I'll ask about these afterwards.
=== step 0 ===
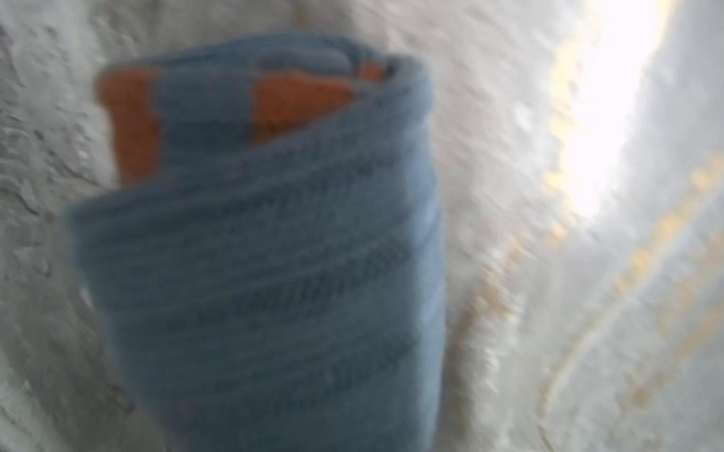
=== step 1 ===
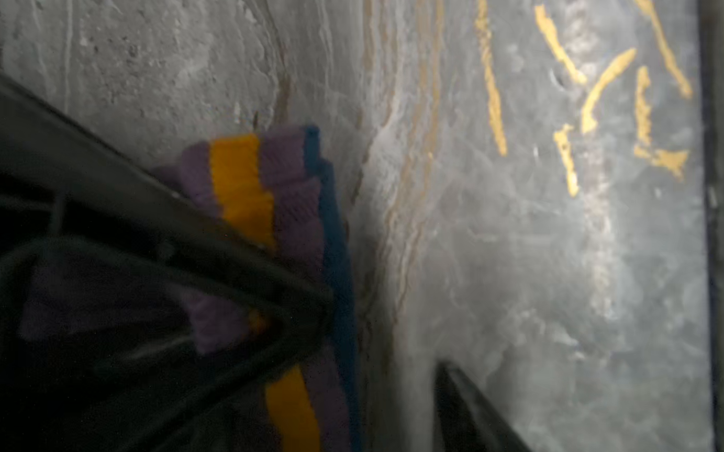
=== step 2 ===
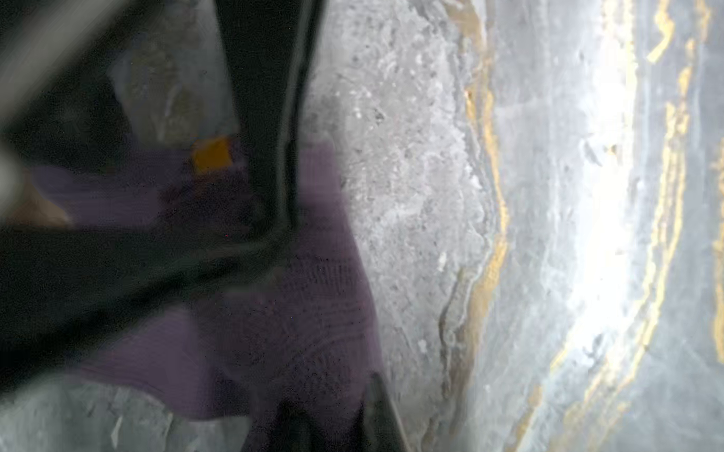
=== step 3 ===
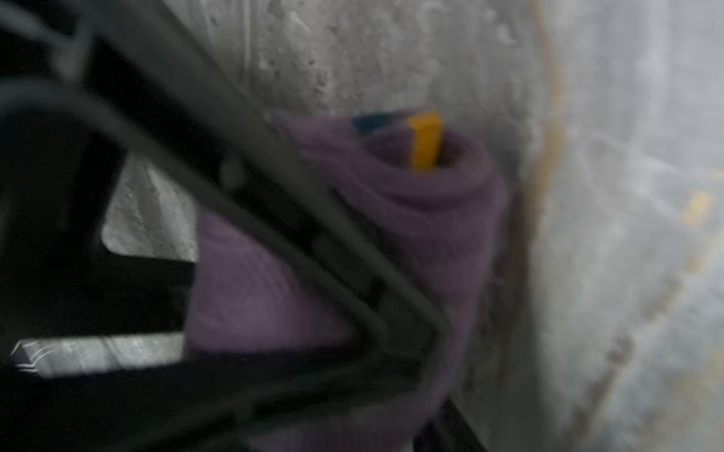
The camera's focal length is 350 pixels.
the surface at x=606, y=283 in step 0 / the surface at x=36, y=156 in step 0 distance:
13 centimetres
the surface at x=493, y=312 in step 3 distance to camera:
8 centimetres
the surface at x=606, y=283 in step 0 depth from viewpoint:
7 centimetres
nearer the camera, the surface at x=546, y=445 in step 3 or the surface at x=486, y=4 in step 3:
the surface at x=486, y=4 in step 3
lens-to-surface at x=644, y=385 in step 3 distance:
7 centimetres
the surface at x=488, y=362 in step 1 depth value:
10 centimetres
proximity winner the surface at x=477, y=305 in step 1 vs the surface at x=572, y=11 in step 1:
the surface at x=572, y=11 in step 1
